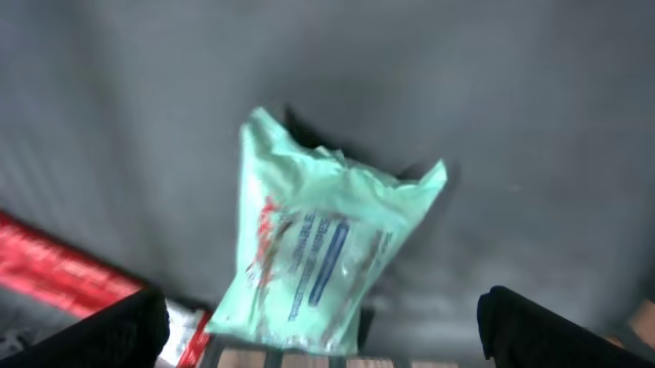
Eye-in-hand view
Input: How close are the fingertips to the mint pouch at <331, 214>, distance-wise?
Output: 4.0 cm
